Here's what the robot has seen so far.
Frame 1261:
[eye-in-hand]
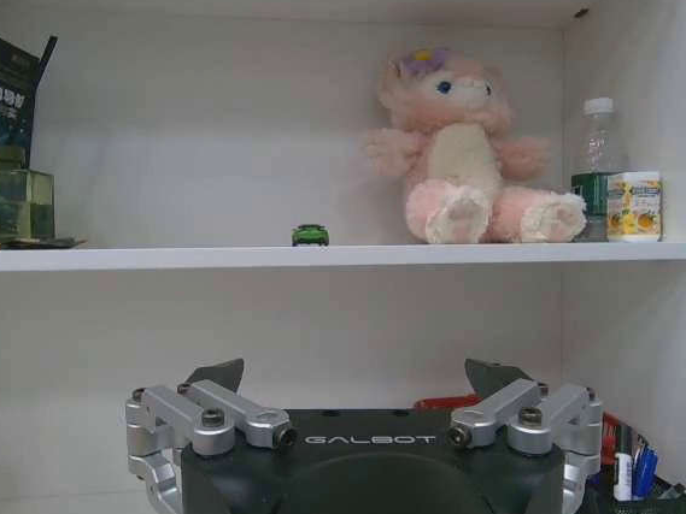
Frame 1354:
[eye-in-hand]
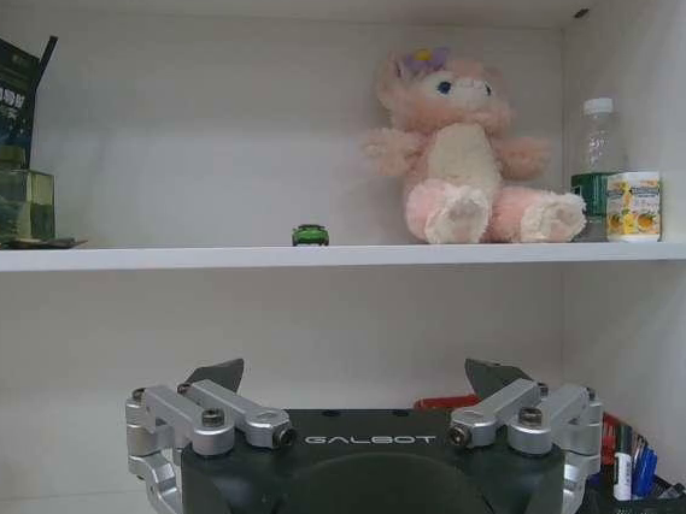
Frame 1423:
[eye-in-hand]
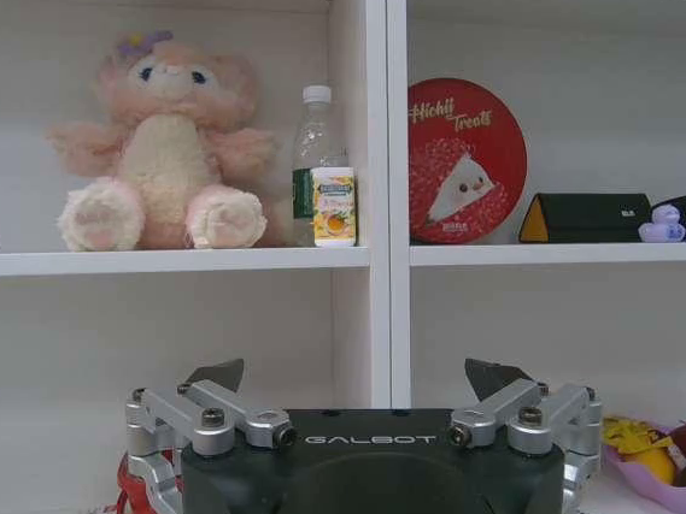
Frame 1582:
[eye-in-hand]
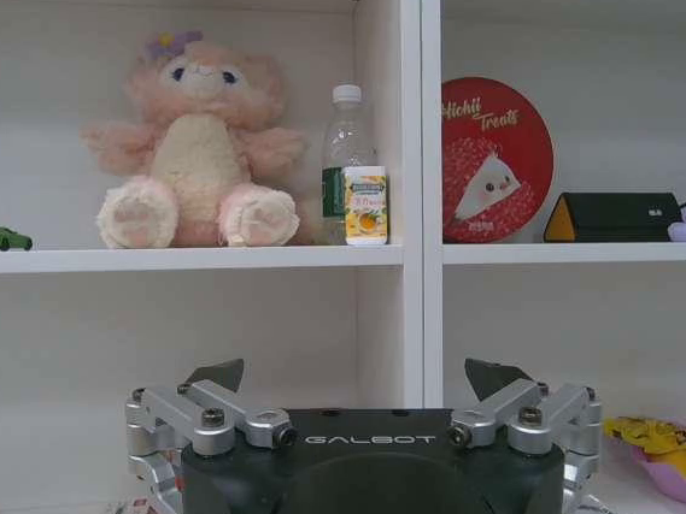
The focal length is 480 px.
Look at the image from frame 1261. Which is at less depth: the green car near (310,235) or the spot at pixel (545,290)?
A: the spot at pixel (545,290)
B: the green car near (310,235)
B
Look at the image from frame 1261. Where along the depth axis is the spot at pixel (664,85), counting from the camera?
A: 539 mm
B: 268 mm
A
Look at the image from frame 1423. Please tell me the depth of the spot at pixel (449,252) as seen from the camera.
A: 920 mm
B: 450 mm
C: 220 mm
B
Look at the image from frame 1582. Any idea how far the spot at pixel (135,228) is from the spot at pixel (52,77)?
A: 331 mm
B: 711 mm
A
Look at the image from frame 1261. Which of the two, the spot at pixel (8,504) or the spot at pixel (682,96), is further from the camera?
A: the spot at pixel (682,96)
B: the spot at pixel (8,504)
B
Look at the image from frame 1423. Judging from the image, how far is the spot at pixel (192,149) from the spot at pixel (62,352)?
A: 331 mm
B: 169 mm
A
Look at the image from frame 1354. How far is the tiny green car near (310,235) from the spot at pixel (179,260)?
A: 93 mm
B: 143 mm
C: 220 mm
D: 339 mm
B
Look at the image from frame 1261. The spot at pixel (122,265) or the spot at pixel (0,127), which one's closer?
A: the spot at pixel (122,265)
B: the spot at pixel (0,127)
A
